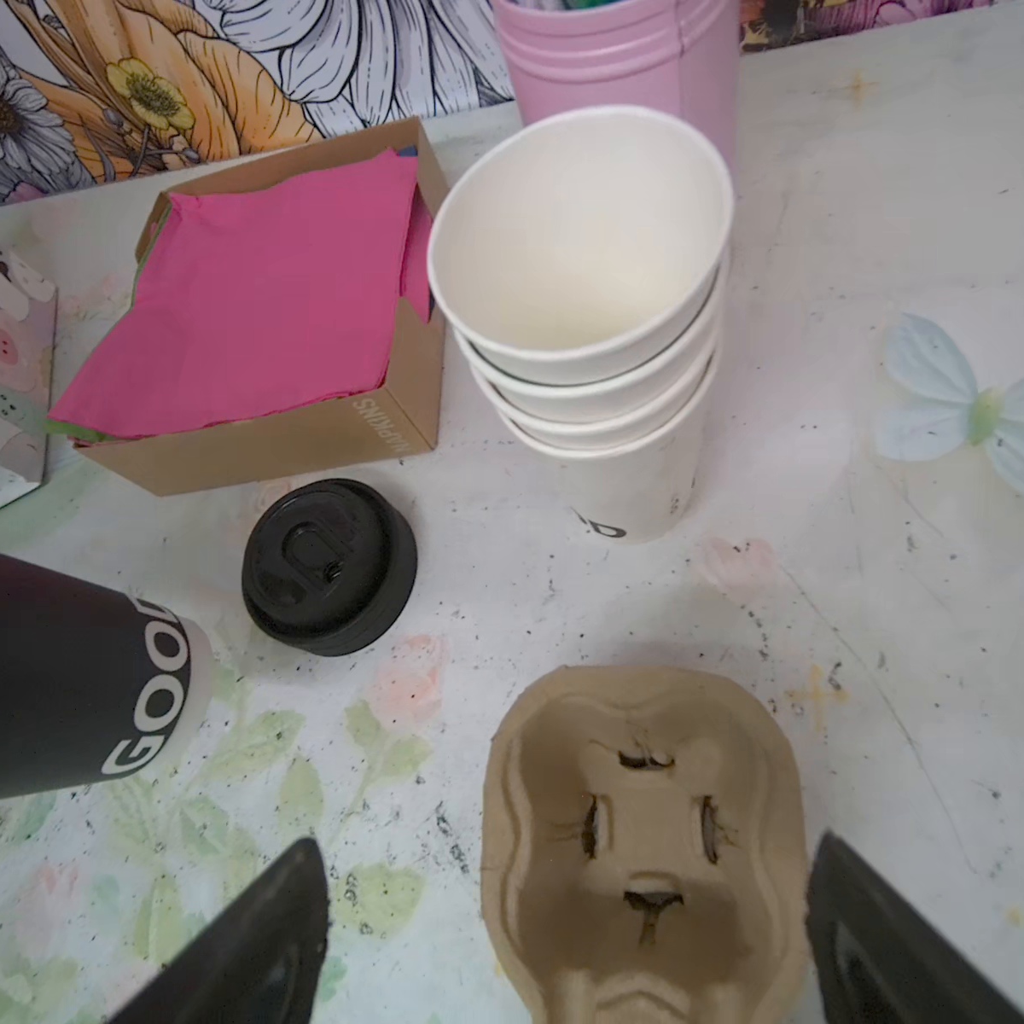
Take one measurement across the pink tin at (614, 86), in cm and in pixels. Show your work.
Real size ≈ 9.7 cm
Endpoints: (512, 86), (736, 86)
Size in pixels = 736 − 512 = 224 px
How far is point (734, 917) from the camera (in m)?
0.193
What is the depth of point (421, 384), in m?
0.338
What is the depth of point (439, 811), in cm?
27.5
